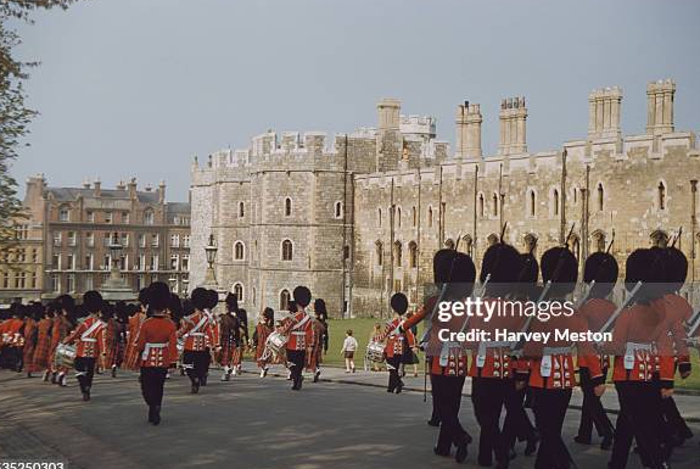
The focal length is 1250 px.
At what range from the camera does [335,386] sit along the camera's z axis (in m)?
23.3

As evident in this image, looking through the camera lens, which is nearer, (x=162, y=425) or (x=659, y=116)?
(x=162, y=425)

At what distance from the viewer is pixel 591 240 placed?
48357 mm

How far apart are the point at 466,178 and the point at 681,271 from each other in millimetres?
41426

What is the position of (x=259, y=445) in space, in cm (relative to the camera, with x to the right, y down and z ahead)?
(-107, 250, 1489)

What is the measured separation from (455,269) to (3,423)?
7.23m

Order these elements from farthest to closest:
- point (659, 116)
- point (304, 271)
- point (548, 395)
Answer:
point (304, 271)
point (659, 116)
point (548, 395)

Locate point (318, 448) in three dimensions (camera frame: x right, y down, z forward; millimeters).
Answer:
(-367, 2485, 14531)

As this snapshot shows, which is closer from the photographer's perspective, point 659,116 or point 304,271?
point 659,116

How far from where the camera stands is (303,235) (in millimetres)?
64701

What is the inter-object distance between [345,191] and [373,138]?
126 inches

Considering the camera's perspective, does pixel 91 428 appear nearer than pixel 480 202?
Yes

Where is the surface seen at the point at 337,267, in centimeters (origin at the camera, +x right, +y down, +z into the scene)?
(-63, 171, 6507)

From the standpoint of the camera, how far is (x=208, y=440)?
50.5 ft

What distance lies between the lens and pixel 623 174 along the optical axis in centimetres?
4714

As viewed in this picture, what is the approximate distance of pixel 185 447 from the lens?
14821 mm

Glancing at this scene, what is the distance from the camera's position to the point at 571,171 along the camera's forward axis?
49456 millimetres

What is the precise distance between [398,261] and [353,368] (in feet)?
109

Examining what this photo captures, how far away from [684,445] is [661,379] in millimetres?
1997

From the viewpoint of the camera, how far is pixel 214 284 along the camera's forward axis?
130ft

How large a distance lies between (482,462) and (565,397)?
1334 mm

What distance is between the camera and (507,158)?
53.0m

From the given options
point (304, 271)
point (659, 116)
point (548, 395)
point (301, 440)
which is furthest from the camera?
point (304, 271)
